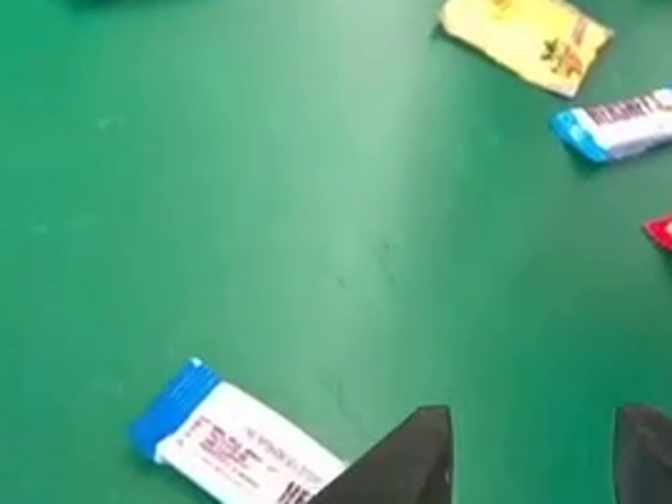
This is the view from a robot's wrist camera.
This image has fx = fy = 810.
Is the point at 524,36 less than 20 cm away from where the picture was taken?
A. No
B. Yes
A

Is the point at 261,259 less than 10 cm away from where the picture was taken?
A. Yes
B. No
B

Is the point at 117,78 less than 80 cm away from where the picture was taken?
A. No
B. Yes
B

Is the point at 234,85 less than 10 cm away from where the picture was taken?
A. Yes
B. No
B

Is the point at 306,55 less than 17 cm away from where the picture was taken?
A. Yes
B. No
B

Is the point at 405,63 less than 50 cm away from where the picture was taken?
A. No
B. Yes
B

